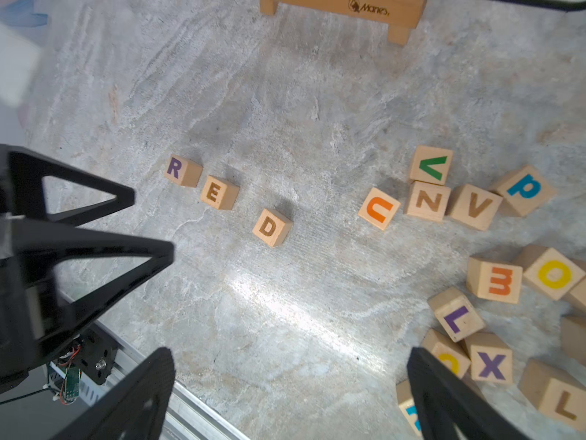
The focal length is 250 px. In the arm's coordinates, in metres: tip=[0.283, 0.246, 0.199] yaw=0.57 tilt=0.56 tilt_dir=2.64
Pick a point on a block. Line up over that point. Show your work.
Block: at (551, 272)
Spot straight below the gripper: (345, 273)
Gap right in the image ≈ 0.165 m
Gap up in the image ≈ 0.017 m
Image right, in the arm's axes = (cos(yaw), sin(yaw)) = (cos(0.57), sin(0.57)) = (0.842, 0.540)
Image up, in the arm's axes = (-sin(yaw), cos(yaw)) = (-0.540, 0.842)
Move = gap right · image right + gap up · image up = 0.165 · (0.842, 0.540) + 0.017 · (-0.540, 0.842) = (0.130, 0.103) m
Target = tip + move = (0.283, 0.246) + (0.130, 0.103) = (0.413, 0.349) m
Length of the move = √(0.130² + 0.103²) = 0.166 m
Already lined up (within 0.02 m)? 0.166 ≥ 0.02, so no
